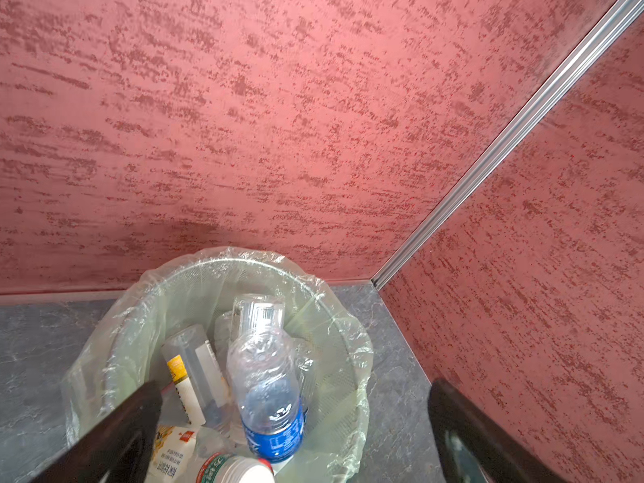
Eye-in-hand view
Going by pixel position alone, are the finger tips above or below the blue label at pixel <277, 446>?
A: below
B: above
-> B
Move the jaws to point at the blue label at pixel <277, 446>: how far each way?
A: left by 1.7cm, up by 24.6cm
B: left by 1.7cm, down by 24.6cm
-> B
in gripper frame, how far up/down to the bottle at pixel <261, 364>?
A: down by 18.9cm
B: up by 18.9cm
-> A
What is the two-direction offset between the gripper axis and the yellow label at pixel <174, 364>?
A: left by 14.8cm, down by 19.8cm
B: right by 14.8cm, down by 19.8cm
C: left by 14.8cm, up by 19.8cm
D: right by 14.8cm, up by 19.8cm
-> A
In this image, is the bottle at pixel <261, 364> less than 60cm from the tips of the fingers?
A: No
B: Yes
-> B
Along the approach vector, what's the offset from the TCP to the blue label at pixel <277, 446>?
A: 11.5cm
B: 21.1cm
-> A
